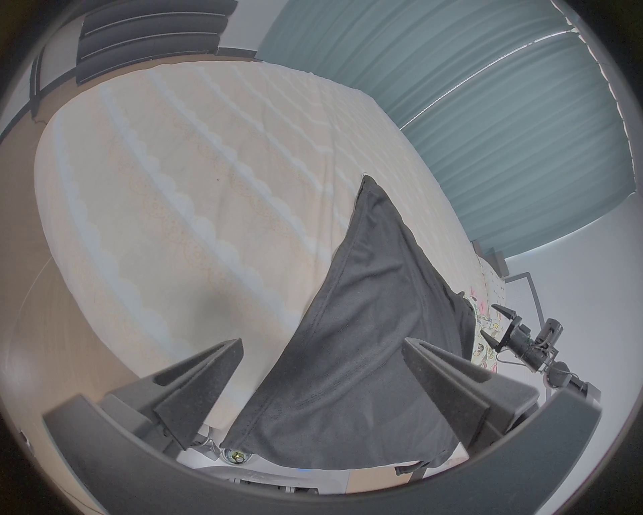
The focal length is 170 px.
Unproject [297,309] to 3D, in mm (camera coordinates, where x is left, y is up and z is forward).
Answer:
(21, -47, 156)

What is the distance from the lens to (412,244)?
12.72 inches

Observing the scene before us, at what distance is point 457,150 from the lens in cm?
103.0

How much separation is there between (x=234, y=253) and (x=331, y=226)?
11.9 centimetres

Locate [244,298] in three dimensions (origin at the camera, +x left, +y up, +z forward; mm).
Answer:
(60, -33, 132)

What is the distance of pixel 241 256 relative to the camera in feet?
0.460

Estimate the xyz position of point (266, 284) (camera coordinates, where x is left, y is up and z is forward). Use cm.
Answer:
(4.6, -2.3, 14.6)

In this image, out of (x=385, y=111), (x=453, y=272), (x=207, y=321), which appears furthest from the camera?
(x=385, y=111)

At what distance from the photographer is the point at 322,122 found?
0.990 feet

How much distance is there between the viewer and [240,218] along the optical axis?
149 millimetres

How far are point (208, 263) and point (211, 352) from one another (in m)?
0.074

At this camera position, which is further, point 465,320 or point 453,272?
point 453,272

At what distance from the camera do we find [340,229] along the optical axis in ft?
0.742

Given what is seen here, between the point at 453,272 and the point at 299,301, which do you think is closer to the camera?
the point at 299,301

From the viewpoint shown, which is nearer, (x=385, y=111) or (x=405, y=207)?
(x=405, y=207)

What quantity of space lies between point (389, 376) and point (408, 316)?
0.332ft

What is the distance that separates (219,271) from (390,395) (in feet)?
0.795

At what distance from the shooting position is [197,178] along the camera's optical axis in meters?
0.133

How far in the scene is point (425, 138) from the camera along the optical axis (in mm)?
1098

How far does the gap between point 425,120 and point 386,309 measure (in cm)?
155.9

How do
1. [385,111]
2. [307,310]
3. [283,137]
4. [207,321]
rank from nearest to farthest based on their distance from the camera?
1. [207,321]
2. [307,310]
3. [283,137]
4. [385,111]

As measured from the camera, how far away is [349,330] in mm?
173

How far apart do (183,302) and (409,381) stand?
0.952ft
